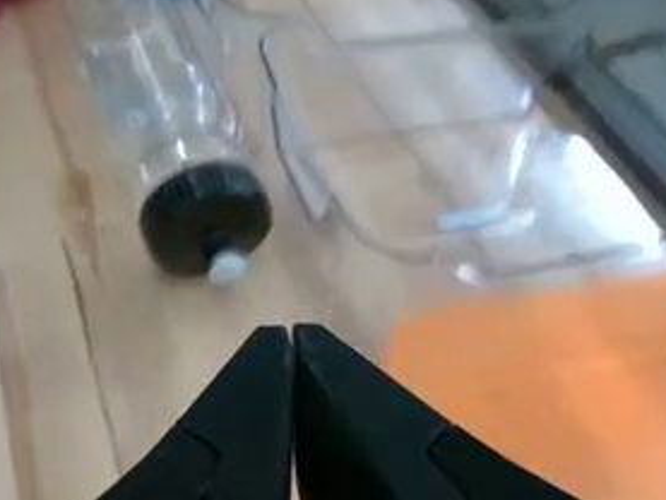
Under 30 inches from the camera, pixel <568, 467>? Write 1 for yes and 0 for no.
1
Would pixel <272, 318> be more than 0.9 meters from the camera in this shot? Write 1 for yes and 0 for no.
0
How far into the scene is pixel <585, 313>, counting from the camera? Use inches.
The camera sees pixel <585, 313> at a depth of 16.5 inches.
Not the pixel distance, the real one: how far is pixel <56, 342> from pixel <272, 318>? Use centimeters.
The distance from pixel <56, 342> to pixel <272, 318> is 11.2 centimeters.
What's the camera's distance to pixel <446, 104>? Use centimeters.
In camera coordinates, pixel <446, 104> has a depth of 55.5 centimeters.
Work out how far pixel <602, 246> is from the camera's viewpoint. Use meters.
Pixel <602, 246> has a depth from the camera of 0.490 meters.
